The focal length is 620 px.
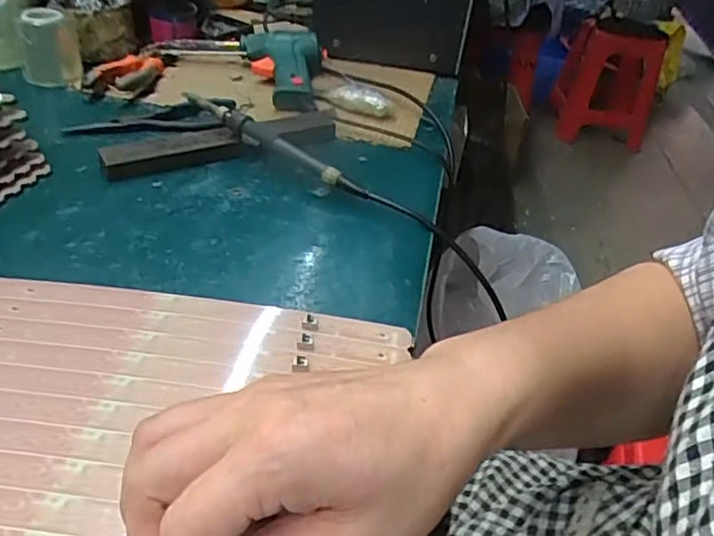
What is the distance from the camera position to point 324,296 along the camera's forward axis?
39.6 cm

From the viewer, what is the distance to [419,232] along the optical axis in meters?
0.47

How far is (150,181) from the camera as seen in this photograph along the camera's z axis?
1.639ft

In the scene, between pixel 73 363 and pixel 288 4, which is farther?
pixel 288 4

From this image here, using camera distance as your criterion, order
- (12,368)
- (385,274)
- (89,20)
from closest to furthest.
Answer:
(12,368) < (385,274) < (89,20)

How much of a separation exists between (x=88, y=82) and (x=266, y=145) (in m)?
0.22

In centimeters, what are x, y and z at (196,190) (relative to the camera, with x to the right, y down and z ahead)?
(-13.0, -6.3, 49.8)

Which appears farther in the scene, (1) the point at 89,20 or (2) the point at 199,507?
(1) the point at 89,20

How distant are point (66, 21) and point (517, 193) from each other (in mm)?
1816

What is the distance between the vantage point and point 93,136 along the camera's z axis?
0.56m

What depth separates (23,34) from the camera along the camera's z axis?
610 mm

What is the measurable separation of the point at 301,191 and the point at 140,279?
155 mm

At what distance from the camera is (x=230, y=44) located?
0.73 metres

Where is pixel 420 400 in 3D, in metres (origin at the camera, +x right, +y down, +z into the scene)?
(0.023, 0.047, 0.218)

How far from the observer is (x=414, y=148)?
59.0cm

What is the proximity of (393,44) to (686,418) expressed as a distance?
736 mm

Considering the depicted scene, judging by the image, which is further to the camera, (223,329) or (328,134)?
(328,134)

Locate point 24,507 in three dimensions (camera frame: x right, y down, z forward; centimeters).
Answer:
(-13.7, 9.9, 25.4)

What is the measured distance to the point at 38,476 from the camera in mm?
266

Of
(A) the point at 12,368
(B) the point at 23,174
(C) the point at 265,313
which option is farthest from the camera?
(B) the point at 23,174

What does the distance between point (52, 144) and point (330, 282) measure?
0.31m

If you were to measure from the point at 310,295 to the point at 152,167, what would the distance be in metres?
0.20

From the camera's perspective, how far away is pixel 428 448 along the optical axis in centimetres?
20.7
